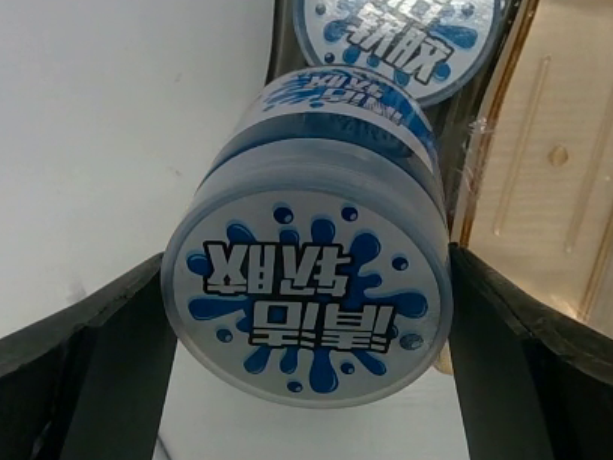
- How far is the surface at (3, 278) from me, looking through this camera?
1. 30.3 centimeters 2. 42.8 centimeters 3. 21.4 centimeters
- 1
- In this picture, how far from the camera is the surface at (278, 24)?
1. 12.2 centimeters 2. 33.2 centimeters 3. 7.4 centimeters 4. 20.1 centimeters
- 4
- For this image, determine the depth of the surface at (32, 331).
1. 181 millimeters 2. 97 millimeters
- 2
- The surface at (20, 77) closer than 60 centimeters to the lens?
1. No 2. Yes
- 2
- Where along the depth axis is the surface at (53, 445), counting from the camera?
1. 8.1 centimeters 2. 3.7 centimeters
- 1
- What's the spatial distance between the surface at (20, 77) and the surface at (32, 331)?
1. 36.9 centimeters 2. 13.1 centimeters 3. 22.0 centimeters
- 3
